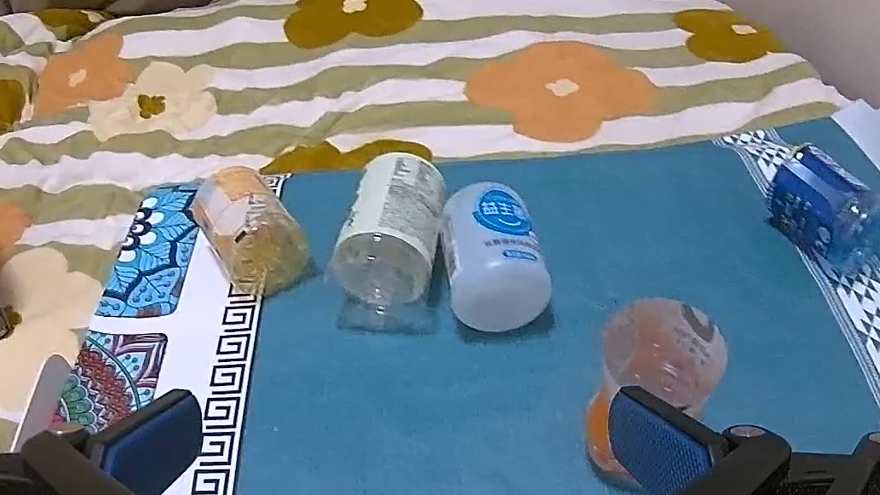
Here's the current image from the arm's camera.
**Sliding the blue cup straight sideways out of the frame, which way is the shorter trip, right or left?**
Right.

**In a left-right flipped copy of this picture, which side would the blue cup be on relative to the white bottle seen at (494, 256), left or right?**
Left.

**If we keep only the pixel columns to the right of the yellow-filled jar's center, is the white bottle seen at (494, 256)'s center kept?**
Yes.

